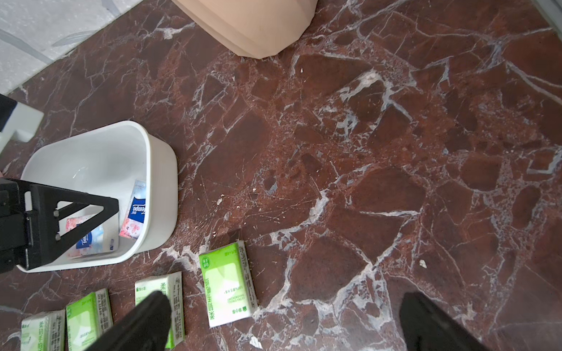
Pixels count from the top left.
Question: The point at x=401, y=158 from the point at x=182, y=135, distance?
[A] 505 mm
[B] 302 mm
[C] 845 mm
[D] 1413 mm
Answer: [B]

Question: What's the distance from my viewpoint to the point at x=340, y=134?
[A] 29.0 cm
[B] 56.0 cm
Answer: [A]

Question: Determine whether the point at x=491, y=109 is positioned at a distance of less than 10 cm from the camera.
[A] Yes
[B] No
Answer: [B]

